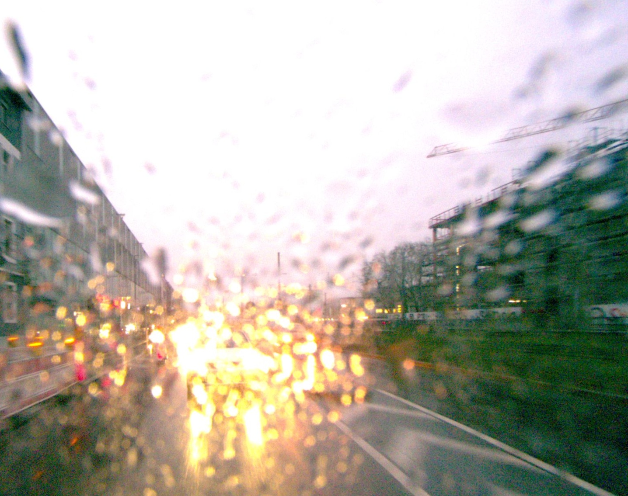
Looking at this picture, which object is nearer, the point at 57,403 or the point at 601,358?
the point at 57,403

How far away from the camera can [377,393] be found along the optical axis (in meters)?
8.78

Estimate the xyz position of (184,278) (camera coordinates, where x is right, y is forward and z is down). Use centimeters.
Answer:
(-648, 1902, 139)

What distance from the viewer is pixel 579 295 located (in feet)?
172

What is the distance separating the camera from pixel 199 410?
7797 mm

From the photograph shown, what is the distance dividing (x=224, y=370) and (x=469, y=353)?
1394 centimetres

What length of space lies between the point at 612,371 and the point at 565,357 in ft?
13.8

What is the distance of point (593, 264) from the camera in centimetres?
5559

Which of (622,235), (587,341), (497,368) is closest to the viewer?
(497,368)

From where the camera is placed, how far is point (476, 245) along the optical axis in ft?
246

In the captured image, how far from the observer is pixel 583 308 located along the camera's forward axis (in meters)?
55.7

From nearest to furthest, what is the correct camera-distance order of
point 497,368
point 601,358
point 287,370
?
point 287,370 → point 497,368 → point 601,358

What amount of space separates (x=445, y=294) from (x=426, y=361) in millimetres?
69467

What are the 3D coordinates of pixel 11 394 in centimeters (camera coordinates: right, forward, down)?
(-497, 530, 231)

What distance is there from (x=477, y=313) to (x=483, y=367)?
51118mm

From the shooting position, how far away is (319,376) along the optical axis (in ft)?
34.7

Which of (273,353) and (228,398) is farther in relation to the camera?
(273,353)

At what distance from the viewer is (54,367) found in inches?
282

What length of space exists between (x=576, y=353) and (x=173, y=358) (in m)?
16.7

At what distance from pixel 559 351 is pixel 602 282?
39.9 m

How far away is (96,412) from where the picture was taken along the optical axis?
323 inches

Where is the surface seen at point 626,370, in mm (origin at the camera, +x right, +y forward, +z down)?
(8966, 14053, 3846)

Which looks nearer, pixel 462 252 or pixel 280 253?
pixel 280 253
